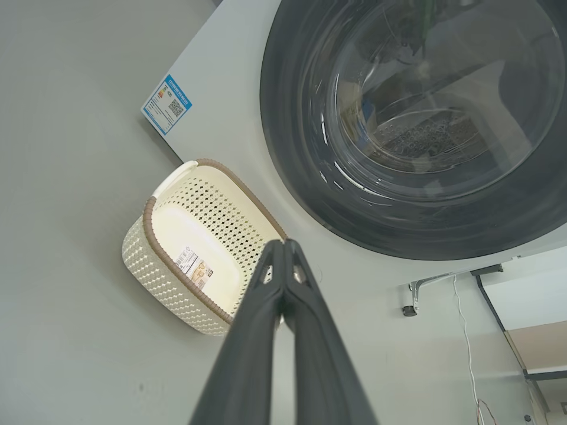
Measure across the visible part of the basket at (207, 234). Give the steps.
Real size ≈ 25.0 cm
Edges: (162, 304), (242, 182)
Apparent size = √((242 - 162)² + (304 - 182)²) = 146 px
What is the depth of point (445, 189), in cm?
47.3
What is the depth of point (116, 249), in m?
0.478
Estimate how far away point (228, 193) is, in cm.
56.9
